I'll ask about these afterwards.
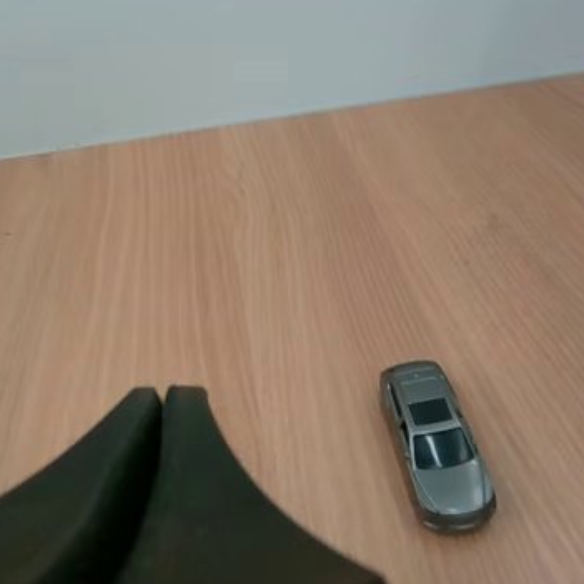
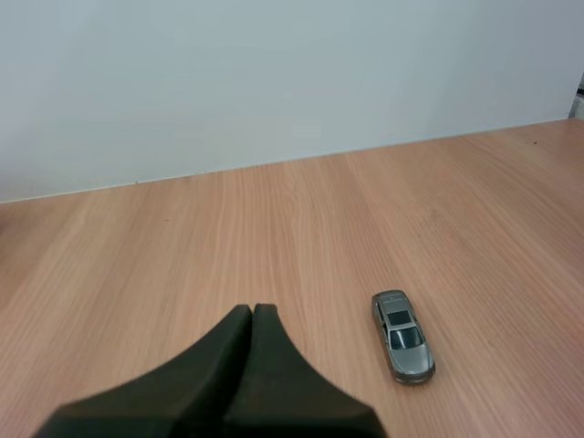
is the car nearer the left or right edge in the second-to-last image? right
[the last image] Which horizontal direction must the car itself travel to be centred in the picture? left
